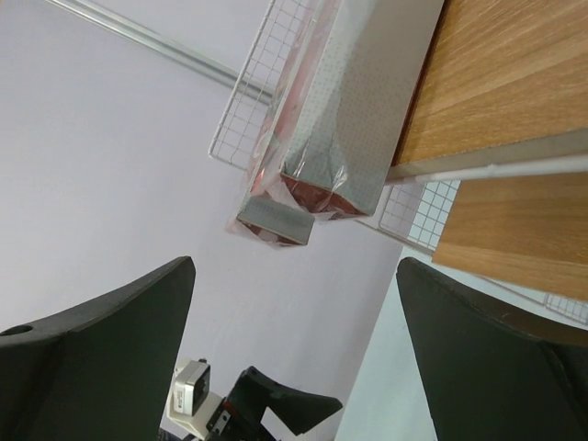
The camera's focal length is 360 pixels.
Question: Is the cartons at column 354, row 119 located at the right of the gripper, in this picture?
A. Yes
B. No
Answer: A

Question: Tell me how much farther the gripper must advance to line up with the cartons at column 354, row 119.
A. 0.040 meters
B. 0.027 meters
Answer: B

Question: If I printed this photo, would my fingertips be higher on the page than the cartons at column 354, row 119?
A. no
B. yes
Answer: A

